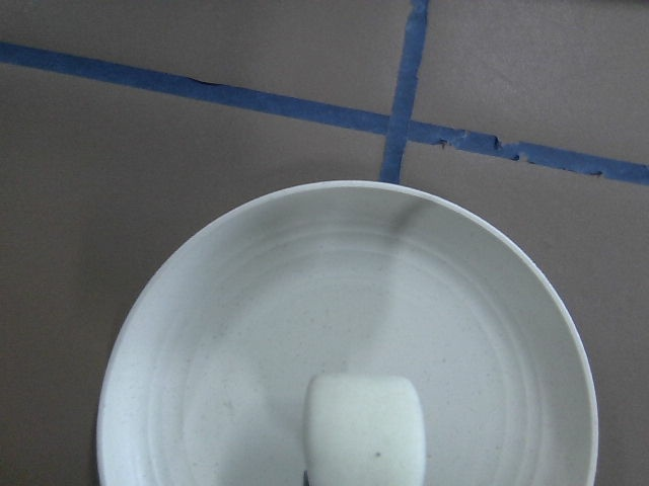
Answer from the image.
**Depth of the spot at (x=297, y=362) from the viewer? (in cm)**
21.5 centimeters.

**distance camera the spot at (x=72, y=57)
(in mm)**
228 millimeters.

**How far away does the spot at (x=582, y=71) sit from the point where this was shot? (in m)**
0.231 meters.

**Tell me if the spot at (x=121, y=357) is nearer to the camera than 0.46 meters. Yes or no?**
Yes.

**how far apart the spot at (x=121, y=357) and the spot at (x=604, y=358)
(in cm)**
21.7 centimeters.

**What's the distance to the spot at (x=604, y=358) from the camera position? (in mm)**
221 millimeters.

